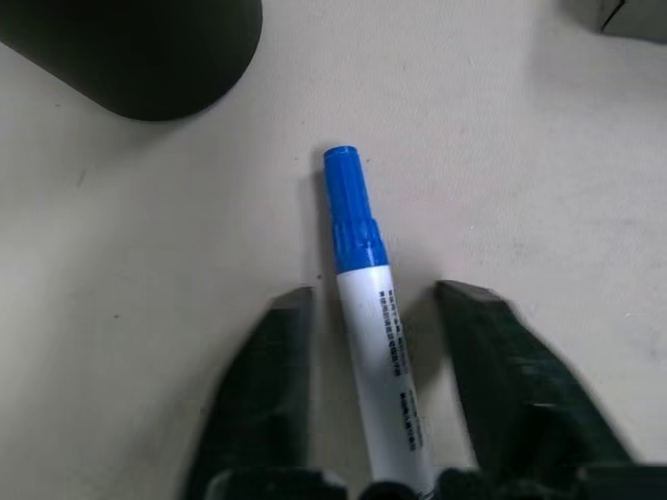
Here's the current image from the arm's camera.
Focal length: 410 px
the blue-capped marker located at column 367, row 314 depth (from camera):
10.2 cm.
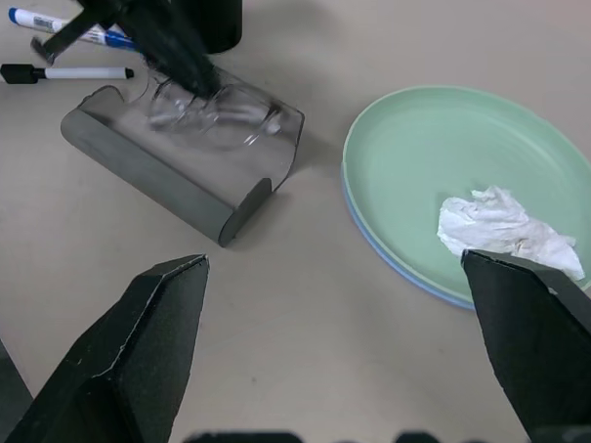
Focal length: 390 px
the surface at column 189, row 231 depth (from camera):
9.6 cm.
